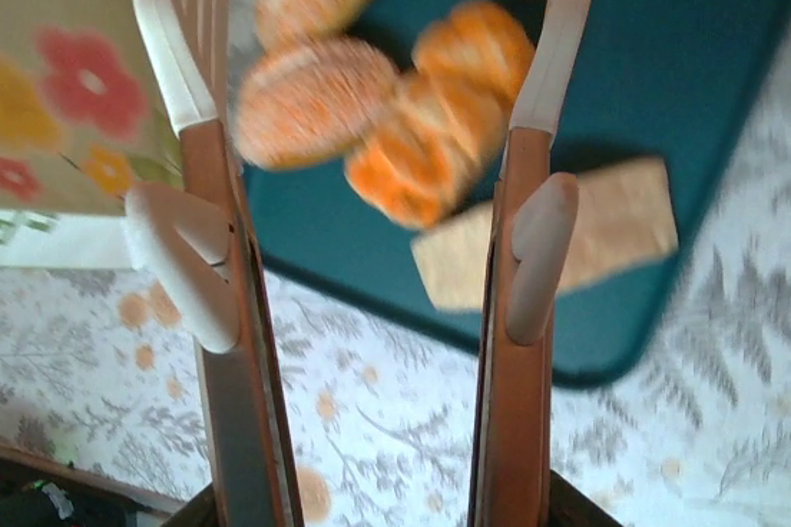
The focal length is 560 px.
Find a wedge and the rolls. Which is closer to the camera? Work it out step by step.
Wedge: at (622, 219), depth: about 25.6 cm
Rolls: at (315, 100), depth: about 29.3 cm
Depths: 25.6 < 29.3
Answer: wedge
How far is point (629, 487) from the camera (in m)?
0.294
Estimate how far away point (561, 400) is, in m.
0.306
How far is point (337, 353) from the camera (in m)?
0.366
